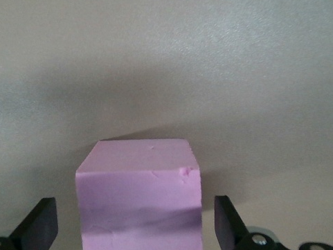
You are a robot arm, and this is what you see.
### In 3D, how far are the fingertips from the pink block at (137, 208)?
1.1 in

